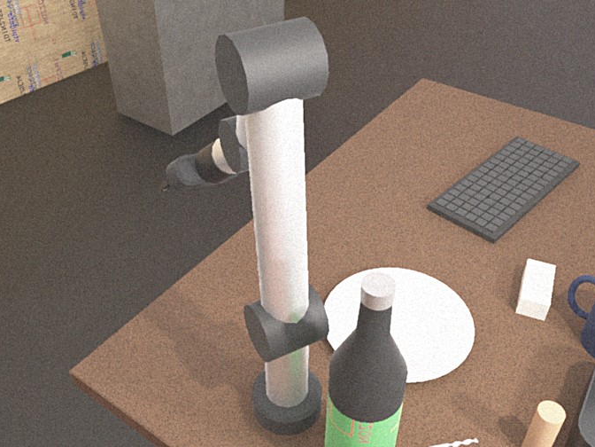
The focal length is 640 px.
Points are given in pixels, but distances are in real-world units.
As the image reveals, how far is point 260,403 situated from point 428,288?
321 mm

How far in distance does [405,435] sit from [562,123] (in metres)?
0.829

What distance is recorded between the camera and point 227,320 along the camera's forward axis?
91.4 cm

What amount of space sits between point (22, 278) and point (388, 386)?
1.974 m

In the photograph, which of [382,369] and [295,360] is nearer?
[382,369]

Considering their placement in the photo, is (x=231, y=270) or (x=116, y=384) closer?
(x=116, y=384)

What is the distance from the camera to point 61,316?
2.120 meters

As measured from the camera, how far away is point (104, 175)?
2.738m

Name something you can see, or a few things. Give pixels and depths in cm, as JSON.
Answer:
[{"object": "plate", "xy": [416, 321], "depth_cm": 91.0}, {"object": "bottle", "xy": [367, 373], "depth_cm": 58.7}, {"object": "box", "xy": [536, 289], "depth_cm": 92.0}]

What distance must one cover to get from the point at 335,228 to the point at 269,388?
378 millimetres

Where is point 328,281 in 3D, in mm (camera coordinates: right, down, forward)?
(46, 88, 975)

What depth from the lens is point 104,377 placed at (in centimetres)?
83.7

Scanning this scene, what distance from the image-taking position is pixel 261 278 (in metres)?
0.649

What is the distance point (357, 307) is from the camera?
3.045ft

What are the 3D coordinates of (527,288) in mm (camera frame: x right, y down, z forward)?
(328, 93, 921)

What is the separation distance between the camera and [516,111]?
1367 millimetres

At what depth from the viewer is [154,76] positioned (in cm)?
282.2
